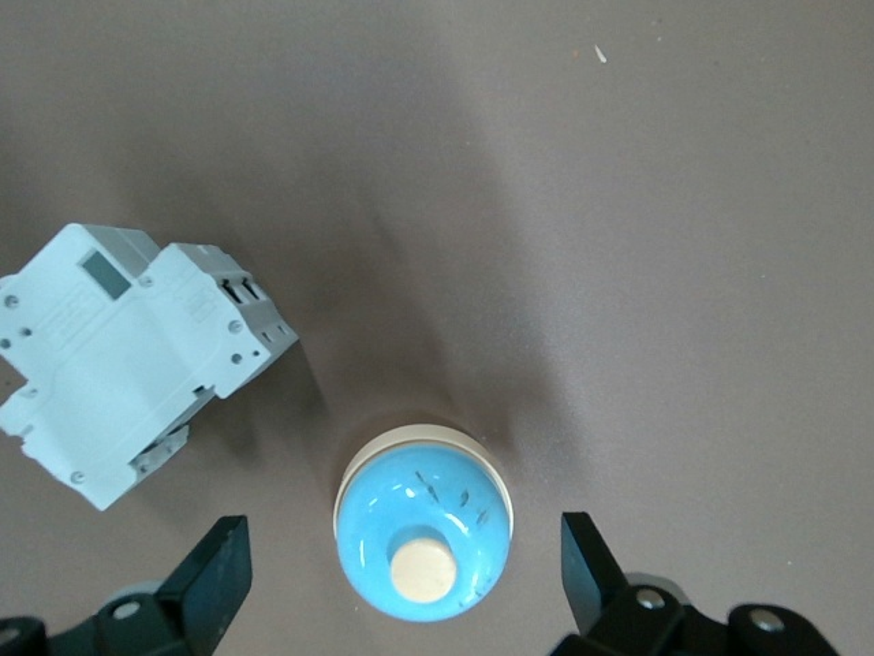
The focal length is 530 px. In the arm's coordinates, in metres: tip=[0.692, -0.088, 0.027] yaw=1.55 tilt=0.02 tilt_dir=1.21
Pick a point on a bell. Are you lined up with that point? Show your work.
Bell: pixel (425, 525)
Going straight down, the gripper lands at: (405, 522)
Gap right in the picture ≈ 0.006 m
Gap up in the picture ≈ 0.001 m
Picture right, in the arm's axes = (cos(yaw), sin(yaw)) = (cos(1.55), sin(1.55)) = (0.021, 1.000)
Picture up, in the arm's axes = (-sin(yaw), cos(yaw)) = (-1.000, 0.021)
Move = gap right × picture right + gap up × picture up = 0.006 × (0.021, 1.000) + 0.001 × (-1.000, 0.021) = (-0.001, 0.006) m
New position = tip + move = (0.692, -0.088) + (-0.001, 0.006) = (0.691, -0.082) m
Distance to move = √((-0.001)² + 0.006²) = 0.006 m
Lined up (within 0.02 m)? 0.006 < 0.02, so yes
